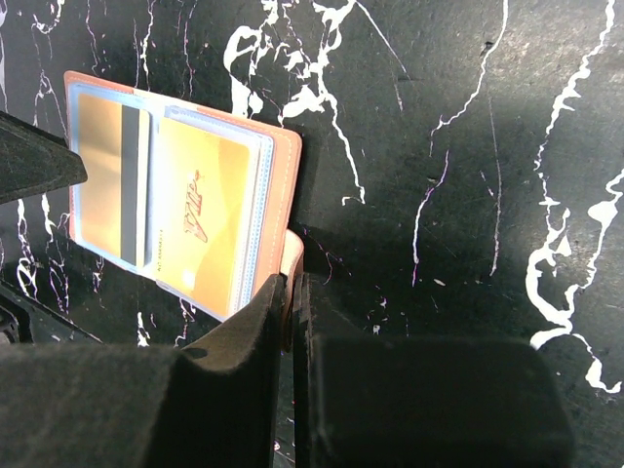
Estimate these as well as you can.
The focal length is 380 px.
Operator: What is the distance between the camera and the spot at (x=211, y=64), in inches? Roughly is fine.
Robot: 7in or so.
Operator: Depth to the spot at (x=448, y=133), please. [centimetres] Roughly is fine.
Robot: About 13cm.
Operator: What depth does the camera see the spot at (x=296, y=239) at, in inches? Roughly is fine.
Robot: It's about 7in away.
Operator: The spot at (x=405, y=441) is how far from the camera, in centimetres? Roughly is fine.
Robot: Roughly 3cm.
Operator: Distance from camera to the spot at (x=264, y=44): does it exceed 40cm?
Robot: No
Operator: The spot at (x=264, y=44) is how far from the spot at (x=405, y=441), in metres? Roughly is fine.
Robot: Best guess: 0.16m.
